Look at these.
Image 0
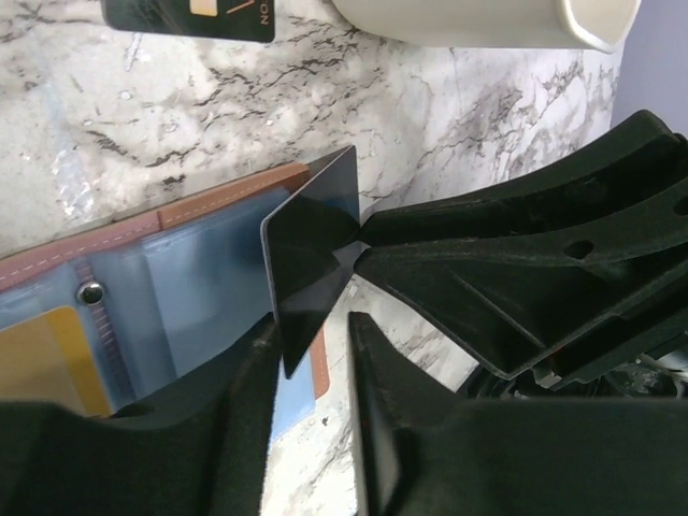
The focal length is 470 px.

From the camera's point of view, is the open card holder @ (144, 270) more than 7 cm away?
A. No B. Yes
B.
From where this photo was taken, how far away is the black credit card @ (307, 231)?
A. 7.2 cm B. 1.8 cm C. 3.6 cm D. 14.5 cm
D.
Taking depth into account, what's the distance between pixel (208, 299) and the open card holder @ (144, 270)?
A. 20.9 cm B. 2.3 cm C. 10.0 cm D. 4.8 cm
B.
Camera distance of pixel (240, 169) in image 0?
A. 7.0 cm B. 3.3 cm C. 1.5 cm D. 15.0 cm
D.
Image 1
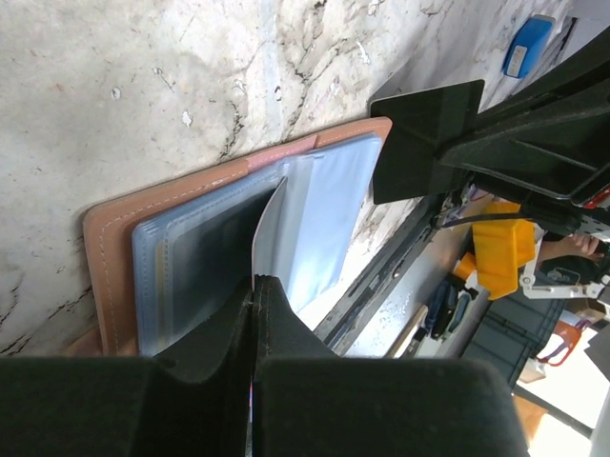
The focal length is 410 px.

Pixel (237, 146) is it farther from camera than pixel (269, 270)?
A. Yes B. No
B.
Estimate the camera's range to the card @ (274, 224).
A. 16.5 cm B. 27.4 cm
A.
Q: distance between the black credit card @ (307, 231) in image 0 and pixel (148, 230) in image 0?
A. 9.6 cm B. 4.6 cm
B.
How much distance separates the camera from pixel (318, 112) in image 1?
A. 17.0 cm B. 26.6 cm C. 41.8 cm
A.
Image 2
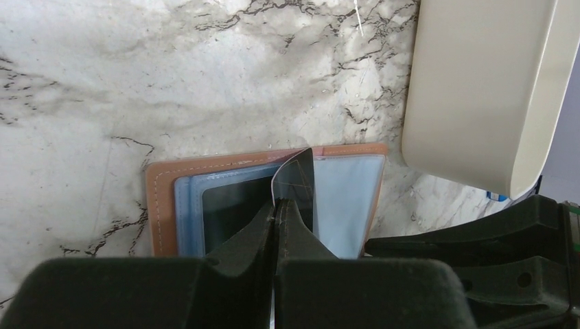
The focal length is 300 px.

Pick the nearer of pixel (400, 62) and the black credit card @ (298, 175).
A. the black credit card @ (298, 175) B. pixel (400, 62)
A.
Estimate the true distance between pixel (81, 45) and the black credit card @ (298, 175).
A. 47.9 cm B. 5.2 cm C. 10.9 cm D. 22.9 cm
C.
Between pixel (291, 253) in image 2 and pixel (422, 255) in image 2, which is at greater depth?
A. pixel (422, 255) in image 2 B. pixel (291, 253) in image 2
A.
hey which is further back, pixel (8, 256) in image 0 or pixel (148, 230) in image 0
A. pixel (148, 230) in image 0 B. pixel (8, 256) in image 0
A.
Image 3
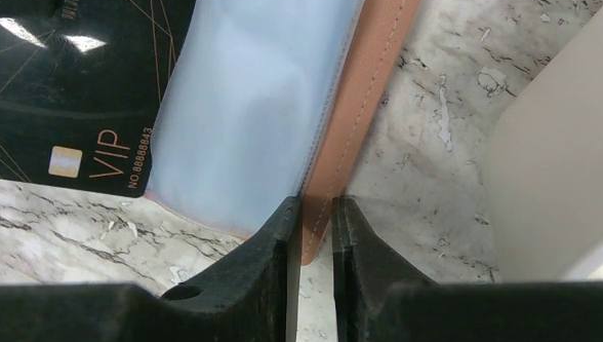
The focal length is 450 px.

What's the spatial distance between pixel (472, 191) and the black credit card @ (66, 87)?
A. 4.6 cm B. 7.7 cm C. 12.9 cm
C.
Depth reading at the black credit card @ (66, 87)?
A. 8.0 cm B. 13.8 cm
B.
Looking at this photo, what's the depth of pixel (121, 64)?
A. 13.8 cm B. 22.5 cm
A.
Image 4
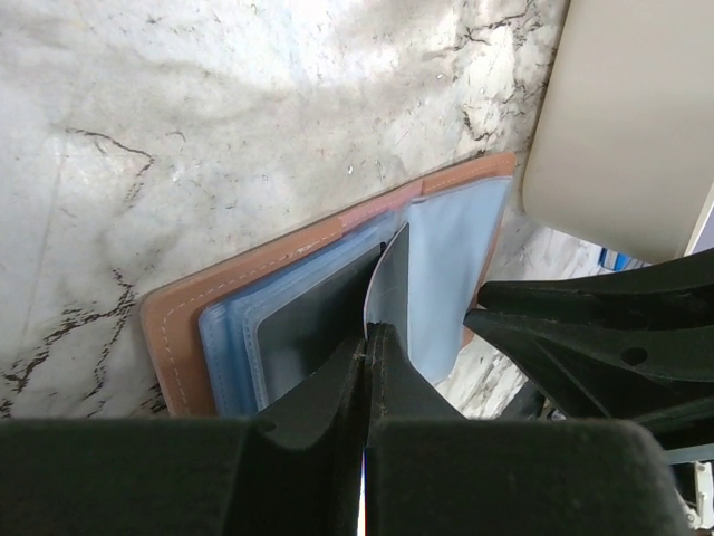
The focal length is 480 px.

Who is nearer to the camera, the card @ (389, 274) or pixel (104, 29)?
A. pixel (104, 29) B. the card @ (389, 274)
A.
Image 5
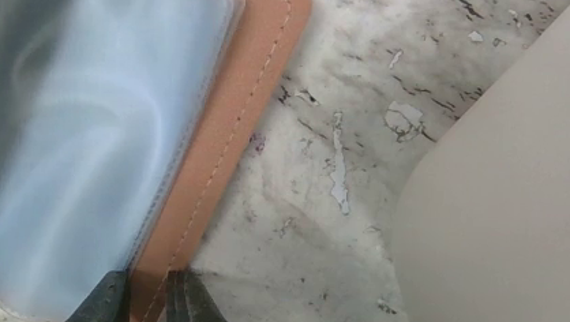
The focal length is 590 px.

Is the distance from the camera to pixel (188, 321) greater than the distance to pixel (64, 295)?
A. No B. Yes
A.
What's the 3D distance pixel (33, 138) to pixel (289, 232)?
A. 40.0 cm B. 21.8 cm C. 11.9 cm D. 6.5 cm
D.
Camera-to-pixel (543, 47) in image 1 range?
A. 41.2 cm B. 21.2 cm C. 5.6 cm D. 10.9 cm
A.
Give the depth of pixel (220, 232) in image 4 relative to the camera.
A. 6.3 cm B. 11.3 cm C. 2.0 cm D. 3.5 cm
B.
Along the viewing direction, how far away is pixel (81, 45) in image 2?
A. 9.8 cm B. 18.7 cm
A.
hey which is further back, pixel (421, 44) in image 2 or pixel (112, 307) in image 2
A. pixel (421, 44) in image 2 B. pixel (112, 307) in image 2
A.
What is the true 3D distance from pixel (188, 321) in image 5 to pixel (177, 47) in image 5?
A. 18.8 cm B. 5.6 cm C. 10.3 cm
B.
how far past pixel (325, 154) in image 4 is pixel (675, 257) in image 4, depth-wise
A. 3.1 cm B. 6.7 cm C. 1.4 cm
B.
